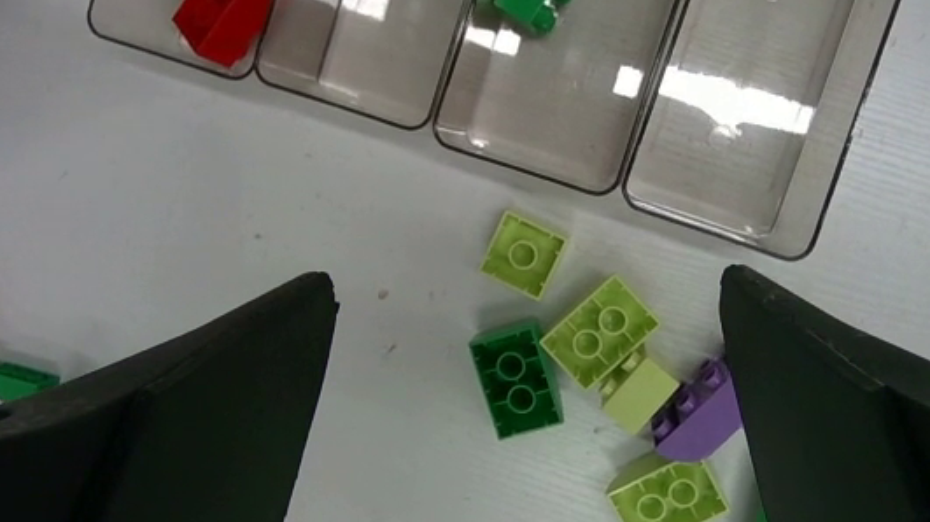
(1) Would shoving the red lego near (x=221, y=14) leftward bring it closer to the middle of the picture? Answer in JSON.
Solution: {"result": "no"}
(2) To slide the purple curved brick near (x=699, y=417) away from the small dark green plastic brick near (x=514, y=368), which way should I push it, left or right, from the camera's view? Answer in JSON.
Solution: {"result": "right"}
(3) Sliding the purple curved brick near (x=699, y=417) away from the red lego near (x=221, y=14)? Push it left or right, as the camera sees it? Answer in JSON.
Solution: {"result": "right"}
